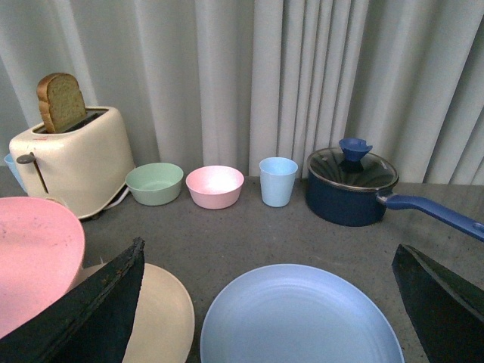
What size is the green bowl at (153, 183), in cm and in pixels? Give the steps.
Actual size ≈ 11.2 cm
Opposite edges: (126, 184), (181, 184)
Size in the image = 181 − 126 = 55 px
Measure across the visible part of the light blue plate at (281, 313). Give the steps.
Actual size ≈ 21.2 cm
Opposite edges: (207, 313), (382, 313)
Size in the image = 382 − 207 = 175 px
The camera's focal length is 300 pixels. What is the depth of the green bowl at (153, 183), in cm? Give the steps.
Distance from the camera = focal length × actual size / size in the image = 300 × 11.2 / 55 = 61.1 cm
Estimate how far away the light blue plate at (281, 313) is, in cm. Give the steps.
Distance from the camera = focal length × actual size / size in the image = 300 × 21.2 / 175 = 36.3 cm
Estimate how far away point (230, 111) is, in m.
0.644
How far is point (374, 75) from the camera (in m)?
0.612
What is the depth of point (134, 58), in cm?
62.3
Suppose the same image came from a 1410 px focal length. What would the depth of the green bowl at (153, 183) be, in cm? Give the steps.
Distance from the camera = focal length × actual size / size in the image = 1410 × 11.2 / 55 = 287.1 cm
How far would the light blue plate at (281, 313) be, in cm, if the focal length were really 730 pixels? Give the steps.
Distance from the camera = focal length × actual size / size in the image = 730 × 21.2 / 175 = 88.4 cm
